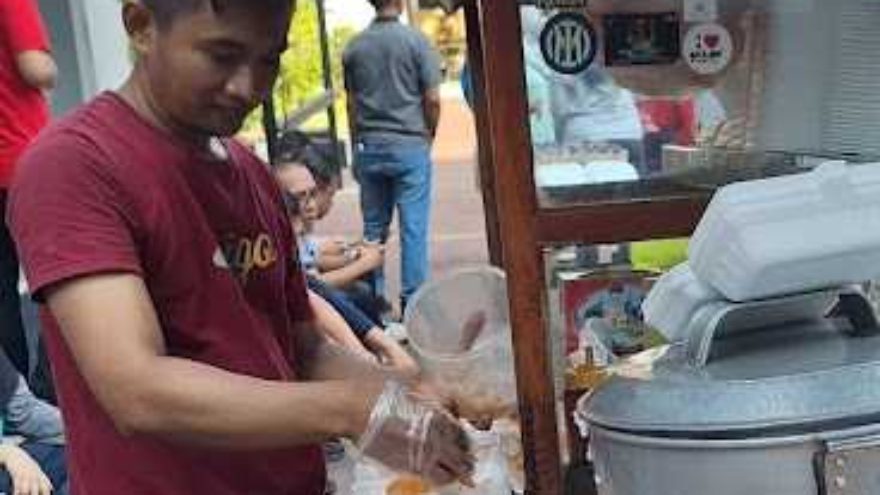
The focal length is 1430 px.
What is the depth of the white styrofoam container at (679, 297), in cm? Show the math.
Opposite edges: (697, 277), (649, 331)
Physical size ≈ 12.0 cm
Apparent size = √((697 − 649)² + (331 − 277)²) = 72 px
Depth = focal length × physical size ÷ apparent size = 1430 × 12.0 ÷ 72 = 238.3 cm
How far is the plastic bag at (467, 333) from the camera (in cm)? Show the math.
Opposite edges: (474, 264), (474, 421)
Physical size ≈ 35.9 cm
Apparent size = 421 − 264 = 157 px
Depth = focal length × physical size ÷ apparent size = 1430 × 35.9 ÷ 157 = 327.0 cm
